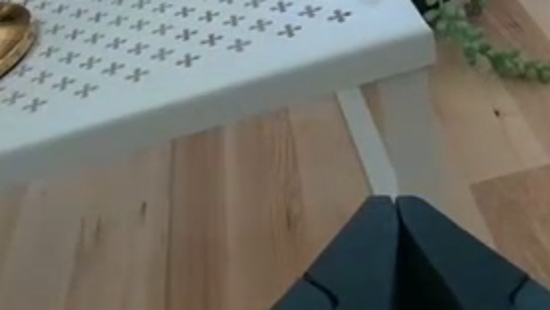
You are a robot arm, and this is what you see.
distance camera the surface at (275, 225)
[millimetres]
363mm
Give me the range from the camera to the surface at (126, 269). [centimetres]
36.8cm
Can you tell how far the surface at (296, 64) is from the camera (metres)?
0.185m
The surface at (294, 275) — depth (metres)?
0.334m
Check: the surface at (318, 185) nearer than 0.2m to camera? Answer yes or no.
no
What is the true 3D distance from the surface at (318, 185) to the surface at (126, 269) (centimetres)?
11.6cm
